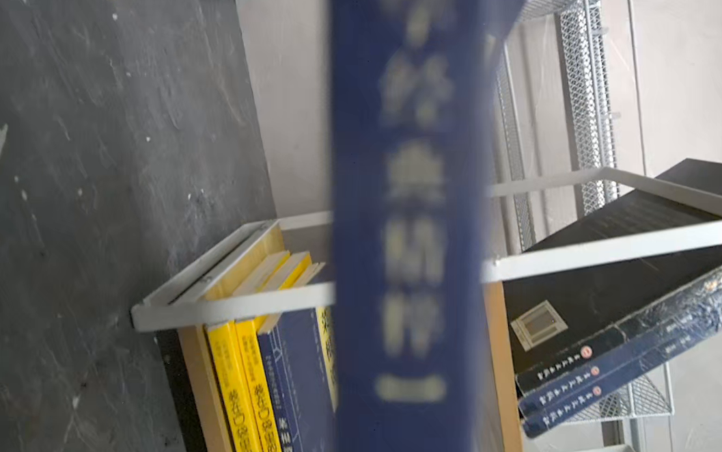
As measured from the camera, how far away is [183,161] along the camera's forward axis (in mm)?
358

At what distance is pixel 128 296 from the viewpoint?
27.2 cm

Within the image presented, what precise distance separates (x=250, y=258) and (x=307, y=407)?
111 mm

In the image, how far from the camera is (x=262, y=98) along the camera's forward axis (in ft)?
1.889

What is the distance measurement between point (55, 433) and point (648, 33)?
2.178ft

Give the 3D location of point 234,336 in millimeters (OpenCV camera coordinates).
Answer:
(-73, 59, 280)

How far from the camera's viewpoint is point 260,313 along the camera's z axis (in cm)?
25.9

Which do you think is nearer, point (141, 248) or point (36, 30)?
point (36, 30)

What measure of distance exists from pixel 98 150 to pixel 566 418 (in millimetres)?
304

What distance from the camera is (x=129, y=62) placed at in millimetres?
304

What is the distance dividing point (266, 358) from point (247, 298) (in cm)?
4.4

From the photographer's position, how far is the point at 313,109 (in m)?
0.577

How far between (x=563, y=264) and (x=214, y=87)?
13.66 inches

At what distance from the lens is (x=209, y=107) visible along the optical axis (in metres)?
0.424

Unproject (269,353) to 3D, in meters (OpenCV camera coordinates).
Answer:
(-0.053, 0.069, 0.282)

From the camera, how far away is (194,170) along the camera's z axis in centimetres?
37.6

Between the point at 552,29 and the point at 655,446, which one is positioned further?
the point at 655,446

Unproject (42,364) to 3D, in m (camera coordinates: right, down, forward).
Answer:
(-0.134, 0.054, 0.210)

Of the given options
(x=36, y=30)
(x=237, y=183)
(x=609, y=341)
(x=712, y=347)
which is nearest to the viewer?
(x=36, y=30)

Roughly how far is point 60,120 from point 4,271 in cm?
7.8

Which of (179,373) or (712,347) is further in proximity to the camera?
(712,347)

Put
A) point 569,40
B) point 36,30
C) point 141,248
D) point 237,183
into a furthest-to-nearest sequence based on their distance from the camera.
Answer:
point 569,40 → point 237,183 → point 141,248 → point 36,30

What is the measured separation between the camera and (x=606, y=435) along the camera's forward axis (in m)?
0.637
